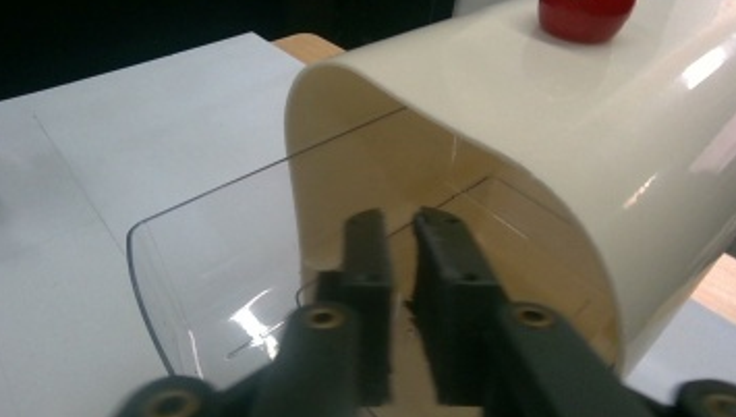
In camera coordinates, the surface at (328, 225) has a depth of 19.9 centimeters.
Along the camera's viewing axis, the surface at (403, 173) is 21.8 centimeters out.
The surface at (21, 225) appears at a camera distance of 34.9 centimeters.
